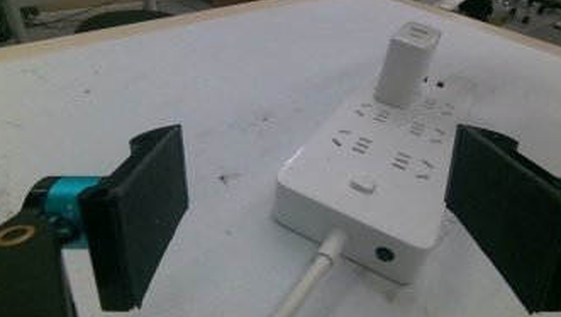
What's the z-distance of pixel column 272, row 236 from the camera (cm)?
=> 20.3 centimetres.
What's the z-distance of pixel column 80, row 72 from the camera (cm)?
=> 32.6 centimetres.
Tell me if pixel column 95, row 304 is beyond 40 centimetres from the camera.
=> No.
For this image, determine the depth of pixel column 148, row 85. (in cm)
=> 31.9 centimetres.
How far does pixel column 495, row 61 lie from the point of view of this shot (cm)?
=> 45.9 centimetres.
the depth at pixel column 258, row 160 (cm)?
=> 25.3 centimetres.
